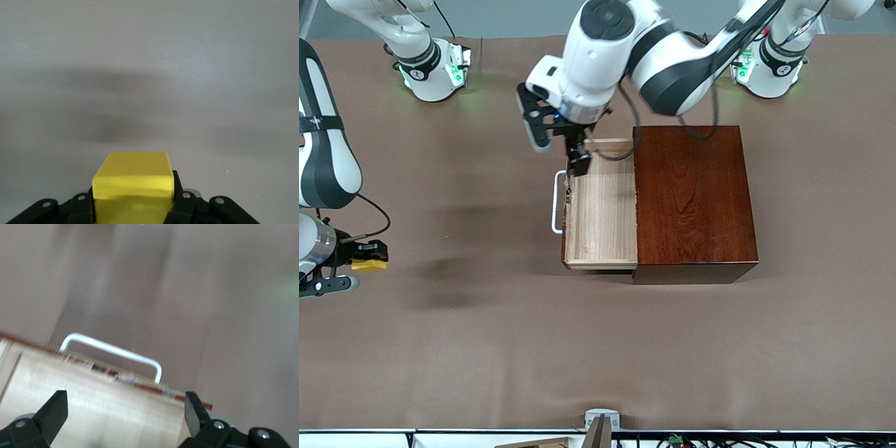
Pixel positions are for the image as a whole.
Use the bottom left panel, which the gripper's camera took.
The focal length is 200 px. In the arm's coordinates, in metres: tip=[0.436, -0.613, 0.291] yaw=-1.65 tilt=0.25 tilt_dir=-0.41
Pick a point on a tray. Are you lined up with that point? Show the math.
Tray: at (91, 398)
Going straight down, the gripper lands at: (125, 381)
Offset right in the image ~ -0.059 m
Offset up in the image ~ -0.034 m
Image right, in the arm's axes = (cos(yaw), sin(yaw)) = (cos(-1.65), sin(-1.65)) = (-0.079, -0.997)
Image up, in the arm's axes = (-sin(yaw), cos(yaw)) = (0.997, -0.079)
Move = offset right * image right + offset up * image up = -0.059 * (-0.079, -0.997) + (-0.034) * (0.997, -0.079) = (-0.029, 0.062) m
New position = tip + move = (0.436, -0.613) + (-0.029, 0.062) = (0.407, -0.551) m
Length of the move = sqrt((-0.029)**2 + 0.062**2) = 0.068 m
Lined up (within 0.02 m)? 0.068 >= 0.02, so no
